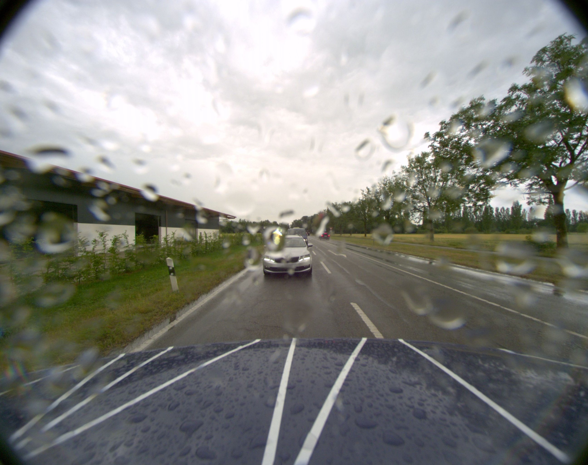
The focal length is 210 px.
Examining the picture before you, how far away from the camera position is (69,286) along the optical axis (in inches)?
266

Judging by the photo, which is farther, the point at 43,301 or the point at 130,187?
the point at 130,187

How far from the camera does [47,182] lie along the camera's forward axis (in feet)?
64.7

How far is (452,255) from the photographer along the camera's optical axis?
14131mm

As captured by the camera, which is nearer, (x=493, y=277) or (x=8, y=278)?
(x=8, y=278)

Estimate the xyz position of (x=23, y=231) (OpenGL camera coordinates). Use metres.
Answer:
(-40.31, 0.41, -30.62)

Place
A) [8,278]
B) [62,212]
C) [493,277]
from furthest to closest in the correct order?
[62,212]
[493,277]
[8,278]

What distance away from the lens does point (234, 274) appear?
26.8ft

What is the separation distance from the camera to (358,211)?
51333 mm

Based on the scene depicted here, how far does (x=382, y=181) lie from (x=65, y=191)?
153ft

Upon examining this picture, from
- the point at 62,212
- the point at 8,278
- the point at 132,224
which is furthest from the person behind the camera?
the point at 62,212

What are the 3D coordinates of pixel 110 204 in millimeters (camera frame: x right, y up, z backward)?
(-23641, 3845, -26488)

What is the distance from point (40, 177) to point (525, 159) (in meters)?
37.2

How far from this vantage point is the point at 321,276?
24.8 feet

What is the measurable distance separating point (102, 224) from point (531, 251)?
1693 inches

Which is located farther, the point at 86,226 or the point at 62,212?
the point at 62,212

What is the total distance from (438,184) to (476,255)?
61.7ft

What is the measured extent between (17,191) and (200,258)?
58.2 feet

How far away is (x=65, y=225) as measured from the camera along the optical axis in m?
40.9

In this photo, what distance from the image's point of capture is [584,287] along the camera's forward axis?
6060mm

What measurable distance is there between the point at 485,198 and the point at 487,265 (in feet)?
39.3

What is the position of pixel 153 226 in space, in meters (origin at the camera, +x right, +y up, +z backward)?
(-44.53, 2.45, -64.92)

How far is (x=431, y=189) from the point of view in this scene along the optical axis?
25423 millimetres
